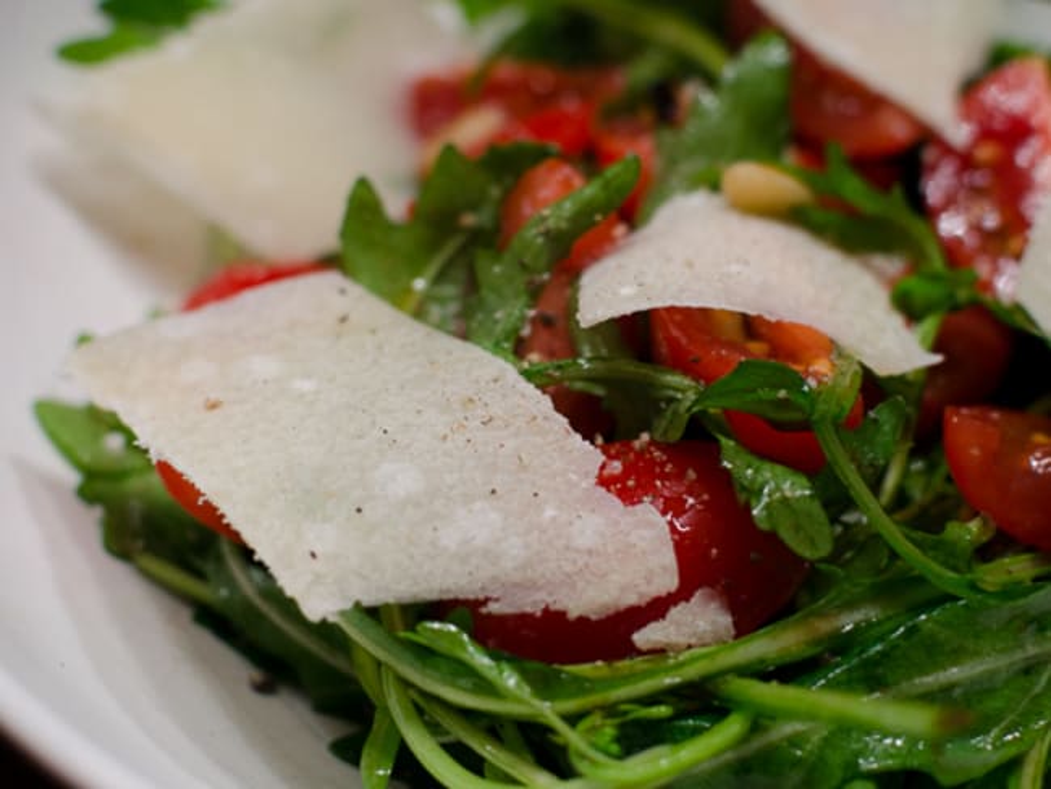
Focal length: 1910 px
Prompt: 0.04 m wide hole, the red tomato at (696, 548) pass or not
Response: Yes

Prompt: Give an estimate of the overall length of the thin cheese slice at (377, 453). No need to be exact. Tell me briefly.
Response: Roughly 0.05 m.

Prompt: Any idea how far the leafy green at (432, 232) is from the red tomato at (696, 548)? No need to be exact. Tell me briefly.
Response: 0.05 m or so.

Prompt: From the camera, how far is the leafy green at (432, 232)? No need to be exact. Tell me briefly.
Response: 0.19 m, roughly.

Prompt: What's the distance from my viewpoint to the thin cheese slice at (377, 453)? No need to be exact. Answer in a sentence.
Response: That's 0.16 m.

